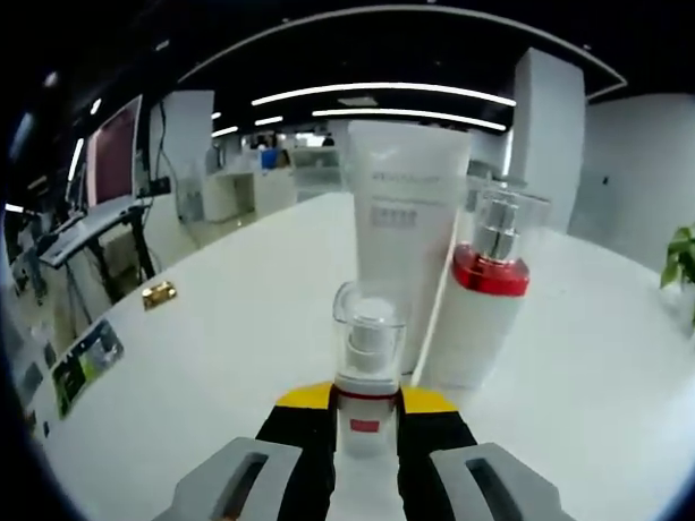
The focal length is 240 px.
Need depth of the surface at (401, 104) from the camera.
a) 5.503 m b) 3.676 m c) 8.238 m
b
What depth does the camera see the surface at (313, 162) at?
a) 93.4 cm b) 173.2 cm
b
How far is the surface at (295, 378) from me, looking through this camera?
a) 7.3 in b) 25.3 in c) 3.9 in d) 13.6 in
a
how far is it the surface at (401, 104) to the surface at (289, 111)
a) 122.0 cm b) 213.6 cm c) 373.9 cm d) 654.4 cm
b
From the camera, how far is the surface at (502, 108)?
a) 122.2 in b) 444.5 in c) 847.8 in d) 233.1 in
a
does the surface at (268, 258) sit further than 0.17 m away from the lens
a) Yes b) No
a
